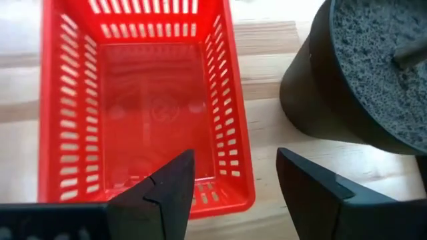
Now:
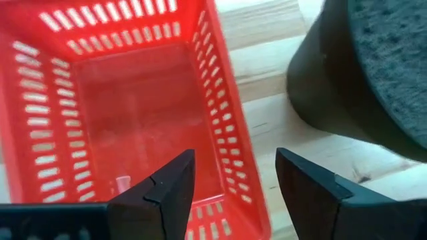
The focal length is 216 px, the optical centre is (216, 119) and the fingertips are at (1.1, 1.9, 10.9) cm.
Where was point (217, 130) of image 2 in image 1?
[217, 121]
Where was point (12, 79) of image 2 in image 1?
[56, 41]
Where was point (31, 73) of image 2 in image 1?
[70, 41]
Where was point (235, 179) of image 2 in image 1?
[229, 163]
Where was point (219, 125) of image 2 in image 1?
[219, 118]
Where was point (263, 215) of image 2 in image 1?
[251, 191]
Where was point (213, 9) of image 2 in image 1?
[229, 15]
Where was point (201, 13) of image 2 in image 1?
[216, 18]
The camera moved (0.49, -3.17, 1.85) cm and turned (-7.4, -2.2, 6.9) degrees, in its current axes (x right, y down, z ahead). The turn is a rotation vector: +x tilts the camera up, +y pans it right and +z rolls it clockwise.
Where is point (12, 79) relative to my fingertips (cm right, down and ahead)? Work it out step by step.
In image 1: (56, 41)
Lens distortion: small
Without the rotation = (56, 41) rotated by (7.4, 2.2, -6.9) degrees = (51, 31)
Disparity in y = 31 - 79 = -48 px
Pixels from centre = 31 - 119 = -88 px
Depth = (focal length * move down - pixels from centre * move ahead) / disparity = (216 * (-3.17) - (-88) * 1.85) / (-48) = (-684.72 - (-162.8)) / (-48) = -521.92 / (-48) = 10.9 cm
Right of the camera: about -10.5 cm
Down from the camera: about -2.1 cm
Offset = (right, down, depth) - fingertips = (-10.5, -2.1, 10.9) - (1.1, 1.9, 10.9) = (-11.6, -4.0, 0.0) cm
Is that point where the fingertips would close? no
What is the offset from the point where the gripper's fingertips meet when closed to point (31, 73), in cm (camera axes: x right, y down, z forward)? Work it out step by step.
In image 1: (70, 41)
Lens distortion: small
Without the rotation = (70, 41) rotated by (7.4, 2.2, -6.9) degrees = (65, 29)
Disparity in y = 29 - 73 = -44 px
Pixels from centre = 29 - 119 = -90 px
Depth = (focal length * move down - pixels from centre * move ahead) / disparity = (216 * (-3.17) - (-90) * 1.85) / (-44) = (-684.72 - (-166.5)) / (-44) = -518.22 / (-44) = 11.8 cm
Right of the camera: about -10.3 cm
Down from the camera: about -2.6 cm
Offset = (right, down, depth) - fingertips = (-10.3, -2.6, 11.8) - (1.1, 1.9, 10.9) = (-11.4, -4.5, 0.9) cm
Is that point where the fingertips would close? no
